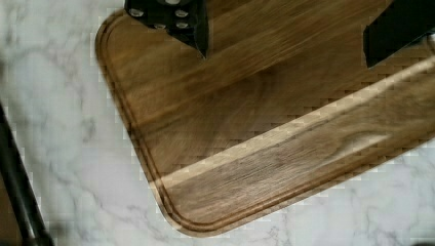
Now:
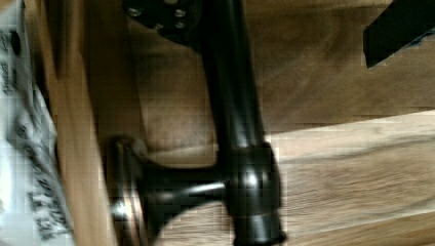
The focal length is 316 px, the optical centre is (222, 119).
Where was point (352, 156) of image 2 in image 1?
[286, 142]
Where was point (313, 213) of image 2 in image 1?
[274, 176]
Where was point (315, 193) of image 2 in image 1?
[272, 165]
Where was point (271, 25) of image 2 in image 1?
[227, 88]
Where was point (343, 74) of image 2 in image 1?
[269, 102]
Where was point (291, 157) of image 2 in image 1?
[255, 150]
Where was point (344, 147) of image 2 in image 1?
[280, 138]
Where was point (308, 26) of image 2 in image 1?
[245, 83]
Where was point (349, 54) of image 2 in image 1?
[270, 91]
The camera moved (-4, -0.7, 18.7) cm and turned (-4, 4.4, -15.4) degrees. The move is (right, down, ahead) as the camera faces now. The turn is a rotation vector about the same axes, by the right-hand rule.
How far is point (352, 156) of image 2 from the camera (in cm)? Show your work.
Same point in image 1: (286, 142)
Lens distortion: small
With the camera's turn undone = (286, 142) rotated by (4, -4.4, 15.4) degrees = (256, 133)
Parallax in x = 256 - 352 = -96 px
Pixels from centre = 256 - 222 = 34 px
Depth = (focal length × move right - pixels from centre × move ahead) / parallax = (316 × (-4) - 34 × 18.7) / (-96) = (-1264 - 635.8) / (-96) = -1899.8 / (-96) = 19.8 cm
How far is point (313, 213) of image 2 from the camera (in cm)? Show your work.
Same point in image 1: (274, 176)
Lens distortion: small
With the camera's turn undone = (274, 176) rotated by (4, -4.4, 15.4) degrees = (235, 162)
Parallax in x = 235 - 313 = -78 px
Pixels from centre = 235 - 222 = 13 px
Depth = (focal length × move right - pixels from centre × move ahead) / parallax = (316 × (-4) - 13 × 18.7) / (-78) = (-1264 - 243.1) / (-78) = -1507.1 / (-78) = 19.3 cm
